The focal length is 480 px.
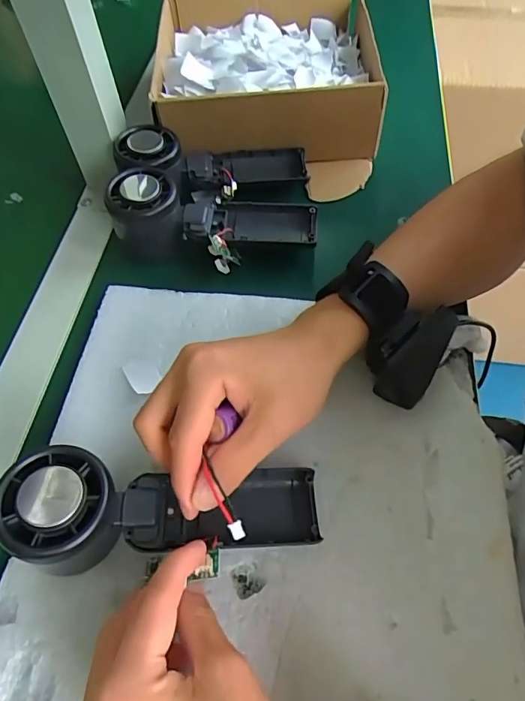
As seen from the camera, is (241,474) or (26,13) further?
(26,13)

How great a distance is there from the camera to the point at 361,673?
0.768 ft

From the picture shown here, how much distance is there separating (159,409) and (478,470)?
0.625ft

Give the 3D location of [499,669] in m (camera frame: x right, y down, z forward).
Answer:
(0.117, 0.157, 0.236)

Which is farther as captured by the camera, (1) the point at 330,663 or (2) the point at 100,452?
(2) the point at 100,452

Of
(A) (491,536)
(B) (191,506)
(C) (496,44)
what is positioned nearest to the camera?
(B) (191,506)

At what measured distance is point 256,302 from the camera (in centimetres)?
35.9

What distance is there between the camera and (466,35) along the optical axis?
73.7 cm

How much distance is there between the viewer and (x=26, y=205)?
1.507 feet

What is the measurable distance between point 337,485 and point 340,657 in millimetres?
88

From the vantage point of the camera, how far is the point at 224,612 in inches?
10.03

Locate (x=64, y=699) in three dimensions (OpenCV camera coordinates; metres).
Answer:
(-0.098, 0.172, 0.235)

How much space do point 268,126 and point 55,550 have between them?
0.37 m

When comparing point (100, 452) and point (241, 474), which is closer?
point (241, 474)

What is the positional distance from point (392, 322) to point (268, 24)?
38.7 cm

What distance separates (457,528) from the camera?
270 mm

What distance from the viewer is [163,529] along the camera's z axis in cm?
25.4

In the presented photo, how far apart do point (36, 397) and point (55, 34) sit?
257 mm

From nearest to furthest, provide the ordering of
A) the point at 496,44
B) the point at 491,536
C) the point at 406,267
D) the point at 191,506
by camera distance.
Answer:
the point at 191,506
the point at 491,536
the point at 406,267
the point at 496,44

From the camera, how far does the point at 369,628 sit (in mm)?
246

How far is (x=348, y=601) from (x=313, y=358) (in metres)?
0.13

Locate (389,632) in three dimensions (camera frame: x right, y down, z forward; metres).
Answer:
(0.065, 0.144, 0.244)

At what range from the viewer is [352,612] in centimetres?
25.1
